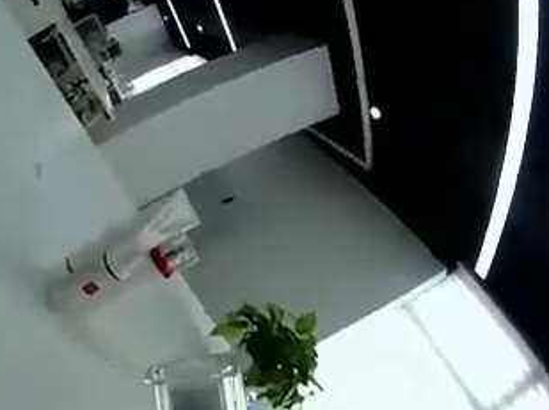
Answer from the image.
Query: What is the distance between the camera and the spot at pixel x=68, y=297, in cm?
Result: ~34.1 centimeters
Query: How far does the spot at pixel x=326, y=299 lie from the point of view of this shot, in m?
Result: ~2.758 meters
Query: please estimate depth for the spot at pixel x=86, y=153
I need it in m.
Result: ~0.893 meters
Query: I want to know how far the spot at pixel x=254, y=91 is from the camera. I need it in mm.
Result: ~2843 millimeters
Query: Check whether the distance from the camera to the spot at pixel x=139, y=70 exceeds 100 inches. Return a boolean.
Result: true
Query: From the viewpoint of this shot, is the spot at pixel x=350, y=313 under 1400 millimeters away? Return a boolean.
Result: false
